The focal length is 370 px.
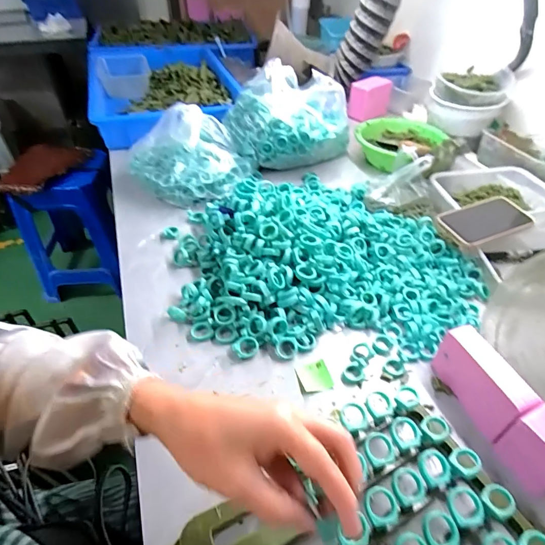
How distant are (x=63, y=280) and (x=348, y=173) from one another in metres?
1.223

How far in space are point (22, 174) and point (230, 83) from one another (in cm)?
94.5

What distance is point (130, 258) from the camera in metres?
0.604

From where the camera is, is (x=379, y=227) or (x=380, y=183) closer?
(x=379, y=227)

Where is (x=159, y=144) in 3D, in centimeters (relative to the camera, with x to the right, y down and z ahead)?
(-22.8, -25.7, 77.0)

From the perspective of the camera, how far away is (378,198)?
700mm

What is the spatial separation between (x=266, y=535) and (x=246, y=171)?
2.069ft

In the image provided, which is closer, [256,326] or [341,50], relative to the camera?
[256,326]

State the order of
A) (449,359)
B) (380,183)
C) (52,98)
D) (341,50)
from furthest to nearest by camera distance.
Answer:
(52,98)
(341,50)
(380,183)
(449,359)

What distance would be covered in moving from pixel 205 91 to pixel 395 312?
2.960 ft

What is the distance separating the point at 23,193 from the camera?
1258 mm

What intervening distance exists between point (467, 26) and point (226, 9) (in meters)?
0.965

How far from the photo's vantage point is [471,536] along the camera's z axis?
319mm

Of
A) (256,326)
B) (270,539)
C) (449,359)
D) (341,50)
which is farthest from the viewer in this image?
(341,50)

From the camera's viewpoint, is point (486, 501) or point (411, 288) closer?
point (486, 501)

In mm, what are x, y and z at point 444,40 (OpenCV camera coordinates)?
(530, -710, 1174)

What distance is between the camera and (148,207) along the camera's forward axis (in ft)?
2.366

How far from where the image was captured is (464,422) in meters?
0.410

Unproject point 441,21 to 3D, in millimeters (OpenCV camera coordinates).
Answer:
(494, -728, 1115)

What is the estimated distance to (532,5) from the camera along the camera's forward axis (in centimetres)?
67.9

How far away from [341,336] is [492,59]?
3.991ft

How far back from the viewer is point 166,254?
0.619 meters

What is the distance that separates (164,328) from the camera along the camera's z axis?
0.505 metres
